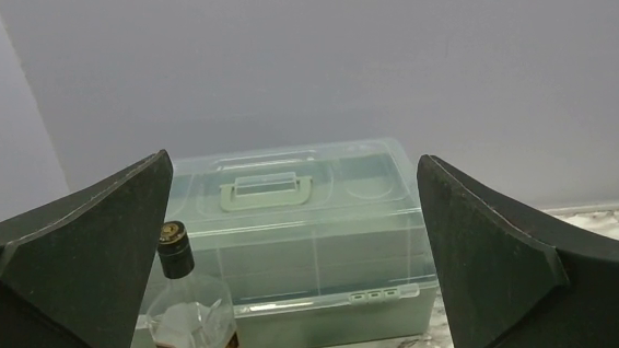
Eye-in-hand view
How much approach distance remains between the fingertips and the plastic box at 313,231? 0.127 metres from the fingertips.
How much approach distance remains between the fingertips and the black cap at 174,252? 0.067 metres from the fingertips.
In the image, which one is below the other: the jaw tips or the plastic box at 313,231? The plastic box at 313,231 appears below the jaw tips in the image.
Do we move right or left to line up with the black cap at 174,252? It's left for the black cap at 174,252.
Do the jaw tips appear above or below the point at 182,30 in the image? In the image, the jaw tips are below the point at 182,30.
